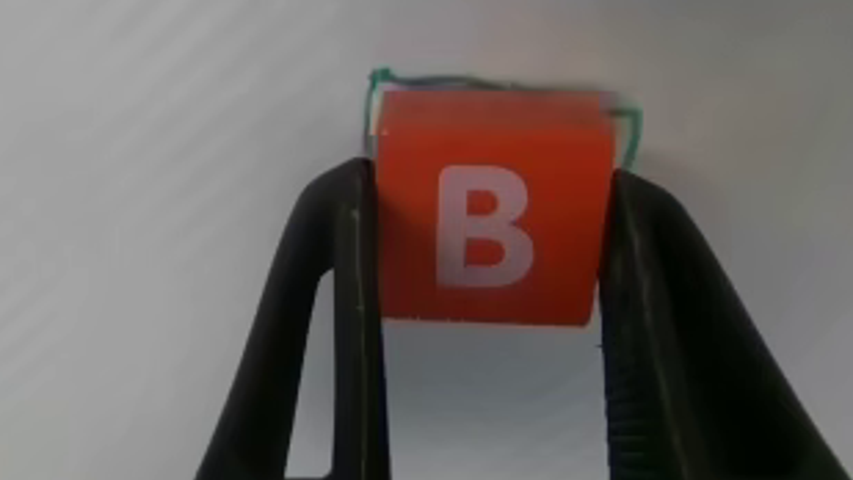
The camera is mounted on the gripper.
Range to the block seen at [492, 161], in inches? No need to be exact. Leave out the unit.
4
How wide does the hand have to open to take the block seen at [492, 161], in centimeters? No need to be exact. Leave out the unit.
3
